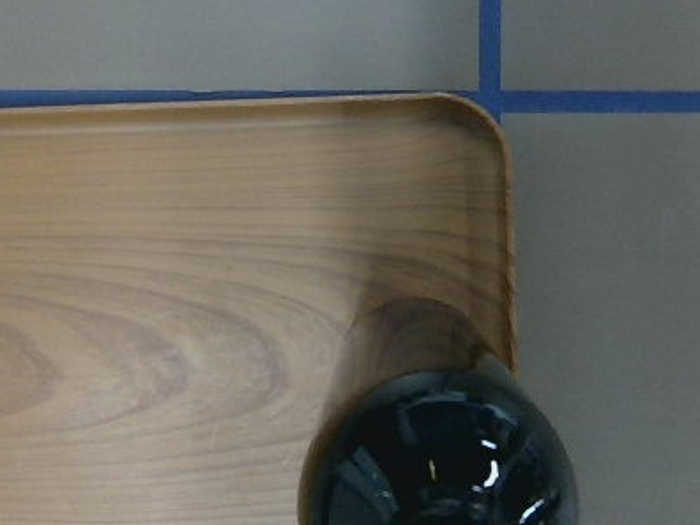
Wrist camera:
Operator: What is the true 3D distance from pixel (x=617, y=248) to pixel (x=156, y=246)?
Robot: approximately 21 centimetres
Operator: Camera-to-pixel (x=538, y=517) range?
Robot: approximately 19 centimetres
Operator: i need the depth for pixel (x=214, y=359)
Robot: approximately 38 centimetres
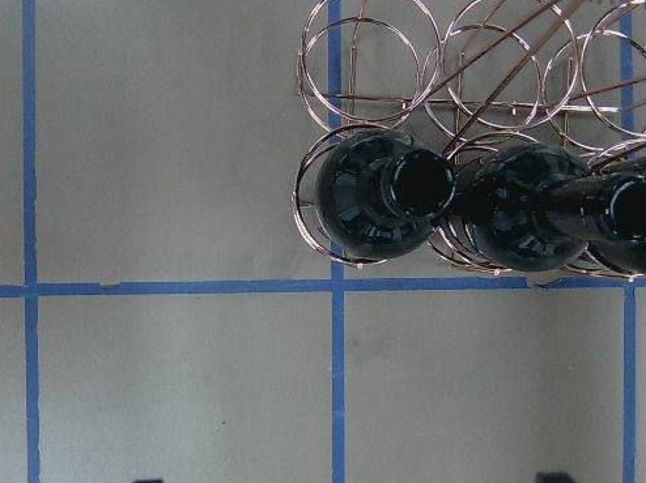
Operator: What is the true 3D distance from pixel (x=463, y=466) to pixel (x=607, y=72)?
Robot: approximately 34 centimetres
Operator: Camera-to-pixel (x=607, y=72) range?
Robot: approximately 50 centimetres
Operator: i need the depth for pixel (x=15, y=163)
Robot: approximately 48 centimetres
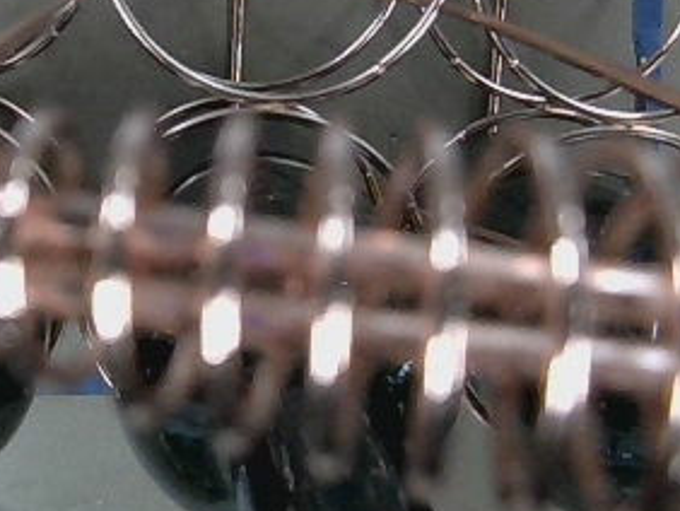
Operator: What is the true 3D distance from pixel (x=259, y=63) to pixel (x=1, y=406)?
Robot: approximately 18 centimetres
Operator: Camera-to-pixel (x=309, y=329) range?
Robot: approximately 14 centimetres
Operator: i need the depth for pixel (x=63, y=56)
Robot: approximately 36 centimetres
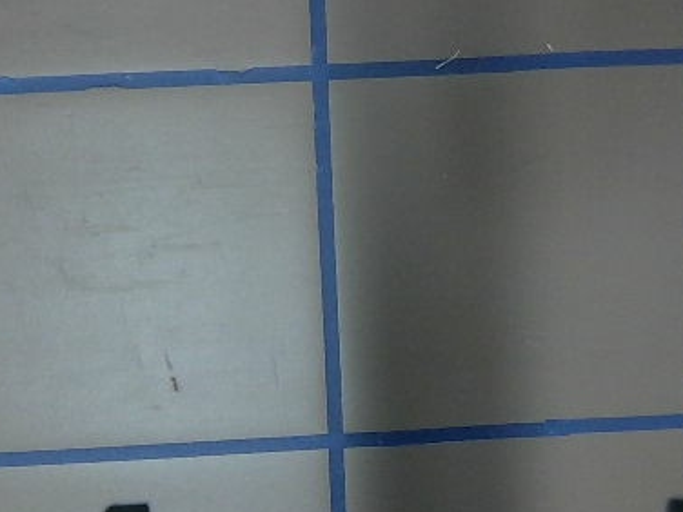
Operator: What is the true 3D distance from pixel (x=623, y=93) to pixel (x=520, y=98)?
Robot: approximately 7 centimetres
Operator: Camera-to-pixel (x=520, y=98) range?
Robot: approximately 52 centimetres
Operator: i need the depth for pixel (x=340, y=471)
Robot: approximately 56 centimetres
